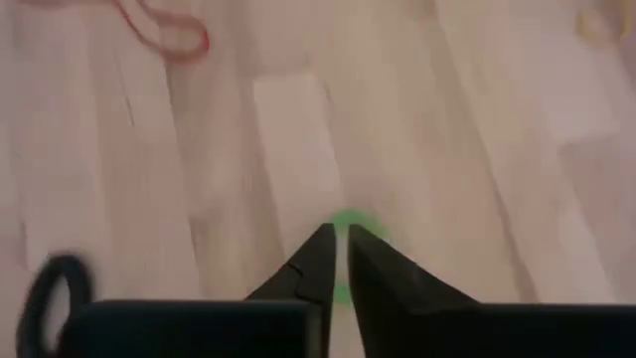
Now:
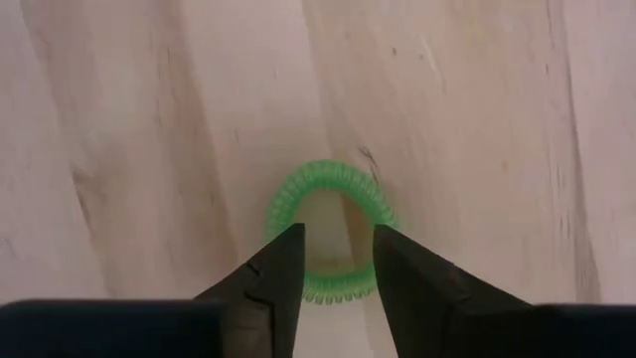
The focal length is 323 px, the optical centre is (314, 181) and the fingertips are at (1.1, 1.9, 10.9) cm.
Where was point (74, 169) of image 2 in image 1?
[189, 214]
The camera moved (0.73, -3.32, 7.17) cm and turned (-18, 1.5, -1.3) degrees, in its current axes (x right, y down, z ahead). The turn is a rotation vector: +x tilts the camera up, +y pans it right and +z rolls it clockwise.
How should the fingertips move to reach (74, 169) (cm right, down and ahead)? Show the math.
In image 1: (189, 214)
Lens distortion: small
Corrected for the turn = (189, 214) rotated by (18, -1.5, 1.3) degrees = (177, 108)
Disparity in x = 177 - 74 = 103 px
Pixels from centre = 177 - 314 = -137 px
Depth = (focal length * move right - pixels from centre * move ahead) / disparity = (323 * 0.73 - (-137) * 7.17) / 103 = (235.79 - (-982.29)) / 103 = 1218.08 / 103 = 11.8 cm
Right of the camera = (x - centre x) * depth / focal length = (74 - 314) * 11.8 / 323 = -8.8 cm
Down from the camera = (y - centre y) * depth / focal length = (169 - 181) * 11.8 / 323 = -0.4 cm
From the fingertips = (right, down, depth) - fingertips = (-8.8, -0.4, 11.8) - (1.1, 1.9, 10.9) = (-9.9, -2.3, 0.9) cm
Is that point where the fingertips would close? no
